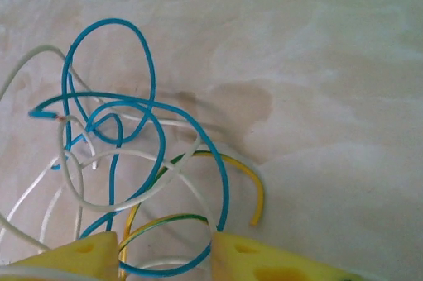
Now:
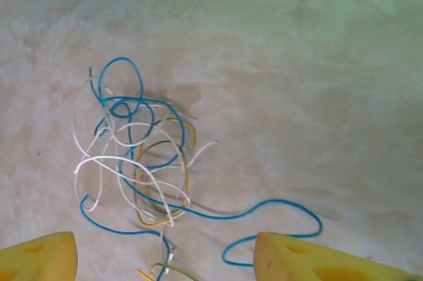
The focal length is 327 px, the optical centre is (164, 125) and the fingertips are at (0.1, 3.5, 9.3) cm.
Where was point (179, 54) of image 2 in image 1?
[225, 25]
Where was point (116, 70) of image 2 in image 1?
[109, 56]
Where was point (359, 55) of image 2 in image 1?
out of view
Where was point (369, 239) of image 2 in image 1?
out of view
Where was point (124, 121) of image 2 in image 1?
[111, 146]
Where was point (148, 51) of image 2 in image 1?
[168, 23]
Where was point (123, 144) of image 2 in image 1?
[93, 201]
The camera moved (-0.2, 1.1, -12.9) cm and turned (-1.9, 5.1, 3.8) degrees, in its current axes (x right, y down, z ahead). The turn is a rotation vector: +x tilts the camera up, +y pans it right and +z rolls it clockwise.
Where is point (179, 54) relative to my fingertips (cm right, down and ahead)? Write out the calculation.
Match in image 1: (225, 25)
Lens distortion: small
Corrected for the turn = (225, 25) rotated by (1.9, -5.1, -3.8) degrees = (189, 11)
Shift in y = 11 − 54 = -43 px
Pixels from centre = 11 − 125 = -114 px
Depth = (focal length × move down − pixels from centre × move ahead) ÷ shift = (327 × 1.1 − (-114) × (-12.9)) ÷ (-43) = (359.7 − 1470.6) ÷ (-43) = -1110.9 ÷ (-43) = 25.8 cm
Right of the camera = (x − centre x) × depth ÷ focal length = (179 − 164) × 25.8 ÷ 327 = 1.2 cm
Down from the camera = (y − centre y) × depth ÷ focal length = (54 − 125) × 25.8 ÷ 327 = -5.6 cm
Offset = (right, down, depth) − fingertips = (1.2, -5.6, 25.8) − (0.1, 3.5, 9.3) = (1.1, -9.1, 16.5) cm
Between the fingers? no
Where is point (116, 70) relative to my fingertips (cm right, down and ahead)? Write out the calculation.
Match in image 1: (109, 56)
Lens distortion: small
Corrected for the turn = (109, 56) rotated by (1.9, -5.1, -3.8) degrees = (73, 48)
Shift in x = 73 − 116 = -43 px
Pixels from centre = 73 − 164 = -91 px
Depth = (focal length × move right − pixels from centre × move ahead) ÷ shift = (327 × (-0.2) − (-91) × (-12.9)) ÷ (-43) = (-65.4 − 1173.9) ÷ (-43) = -1239.3 ÷ (-43) = 28.8 cm
Right of the camera = (x − centre x) × depth ÷ focal length = (116 − 164) × 28.8 ÷ 327 = -4.2 cm
Down from the camera = (y − centre y) × depth ÷ focal length = (70 − 125) × 28.8 ÷ 327 = -4.8 cm
Offset = (right, down, depth) − fingertips = (-4.2, -4.8, 28.8) − (0.1, 3.5, 9.3) = (-4.3, -8.3, 19.5) cm
Between the fingers? no
